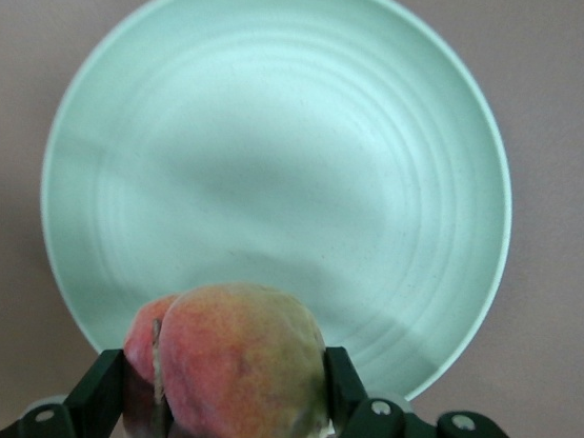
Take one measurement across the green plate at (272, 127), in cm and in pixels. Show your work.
Real size ≈ 22.6 cm
Edges: (50, 136), (510, 207)
Size in the image = √((510 - 50)² + (207 - 136)²) = 465 px
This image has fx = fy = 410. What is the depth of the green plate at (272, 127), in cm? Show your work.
Depth = focal length × real size / size in the image = 410 × 22.6 / 465 = 19.9 cm
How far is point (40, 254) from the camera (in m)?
0.248
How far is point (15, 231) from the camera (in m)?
0.248
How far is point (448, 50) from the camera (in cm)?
17.4
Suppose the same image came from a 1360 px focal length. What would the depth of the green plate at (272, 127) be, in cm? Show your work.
Depth = focal length × real size / size in the image = 1360 × 22.6 / 465 = 66.1 cm
